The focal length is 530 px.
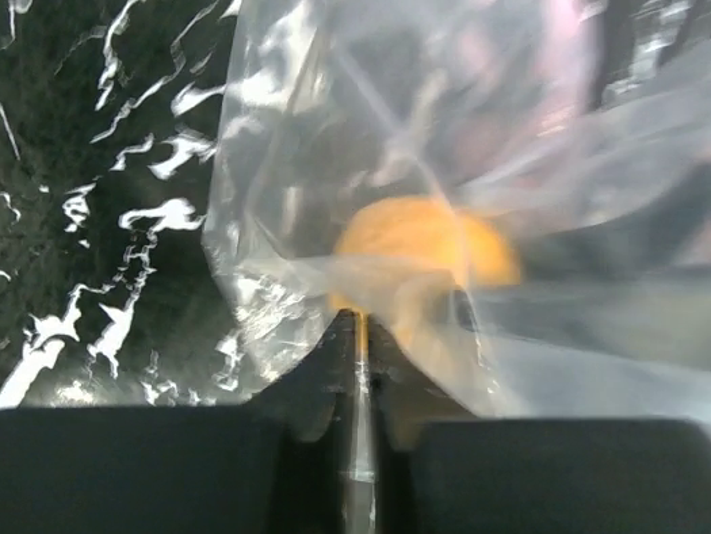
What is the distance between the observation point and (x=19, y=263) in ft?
0.470

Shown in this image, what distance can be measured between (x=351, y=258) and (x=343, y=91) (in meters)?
0.061

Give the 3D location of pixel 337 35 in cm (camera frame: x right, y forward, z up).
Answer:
(-0.6, 18.1, 8.0)

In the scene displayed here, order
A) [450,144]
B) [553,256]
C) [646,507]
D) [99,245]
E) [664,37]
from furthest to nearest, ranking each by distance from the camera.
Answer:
[664,37]
[553,256]
[450,144]
[99,245]
[646,507]

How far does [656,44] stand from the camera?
281 millimetres

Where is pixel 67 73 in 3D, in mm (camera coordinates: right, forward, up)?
(-77, 141, 51)

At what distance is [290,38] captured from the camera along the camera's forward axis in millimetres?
171

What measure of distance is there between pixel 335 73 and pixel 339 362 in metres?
0.117

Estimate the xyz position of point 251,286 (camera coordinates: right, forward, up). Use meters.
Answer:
(-0.035, 0.180, -0.007)

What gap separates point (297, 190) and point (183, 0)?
67mm

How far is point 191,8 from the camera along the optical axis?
154 mm

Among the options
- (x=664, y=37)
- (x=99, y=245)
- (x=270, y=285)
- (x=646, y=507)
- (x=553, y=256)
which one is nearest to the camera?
(x=646, y=507)

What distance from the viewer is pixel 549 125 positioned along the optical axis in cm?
25.3

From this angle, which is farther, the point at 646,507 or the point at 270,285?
the point at 270,285

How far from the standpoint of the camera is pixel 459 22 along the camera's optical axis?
209 millimetres

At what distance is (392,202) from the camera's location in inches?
8.18

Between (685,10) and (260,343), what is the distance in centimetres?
29.9

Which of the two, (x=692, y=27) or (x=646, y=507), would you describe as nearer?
(x=646, y=507)

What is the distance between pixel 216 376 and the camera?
179 millimetres

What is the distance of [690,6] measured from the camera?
290 mm

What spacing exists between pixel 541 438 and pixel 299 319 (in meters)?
0.163

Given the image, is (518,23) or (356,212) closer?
(356,212)

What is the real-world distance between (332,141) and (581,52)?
0.147 m
